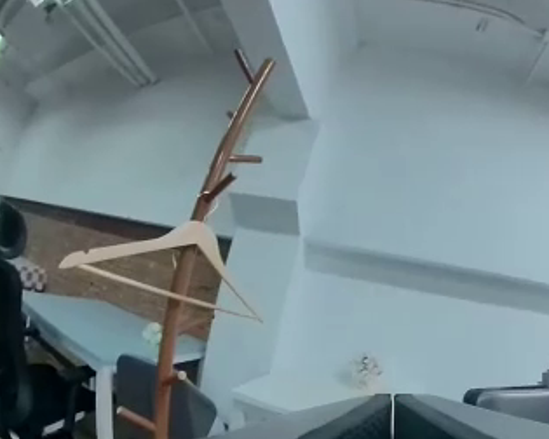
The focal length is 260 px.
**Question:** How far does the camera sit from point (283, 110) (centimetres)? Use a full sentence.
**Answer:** Point (283, 110) has a depth from the camera of 157.5 centimetres.

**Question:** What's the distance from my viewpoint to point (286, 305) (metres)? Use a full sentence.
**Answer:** Seen from the camera, point (286, 305) lies at a depth of 1.383 metres.

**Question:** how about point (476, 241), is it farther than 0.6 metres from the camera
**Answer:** Yes

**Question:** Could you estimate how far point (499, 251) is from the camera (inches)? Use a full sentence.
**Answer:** Point (499, 251) has a depth from the camera of 41.0 inches.

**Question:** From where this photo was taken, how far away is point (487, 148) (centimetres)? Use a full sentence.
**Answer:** The range from the camera to point (487, 148) is 125.4 centimetres.

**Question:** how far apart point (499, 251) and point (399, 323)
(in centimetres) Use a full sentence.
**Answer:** The distance from point (499, 251) to point (399, 323) is 69.4 centimetres.

